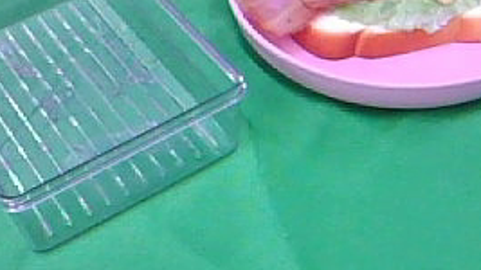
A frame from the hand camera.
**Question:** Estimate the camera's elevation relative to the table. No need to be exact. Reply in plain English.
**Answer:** The lens's height over the table is 0.36 meters.

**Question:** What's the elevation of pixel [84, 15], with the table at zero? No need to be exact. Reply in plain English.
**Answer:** Pixel [84, 15] is 0.00 meters above the table.

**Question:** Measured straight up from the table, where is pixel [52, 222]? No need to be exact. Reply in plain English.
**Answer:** Pixel [52, 222] is 0.02 meters above the table.

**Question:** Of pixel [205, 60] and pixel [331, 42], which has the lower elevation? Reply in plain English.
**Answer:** Of pixel [205, 60] and pixel [331, 42], pixel [331, 42] is lower.

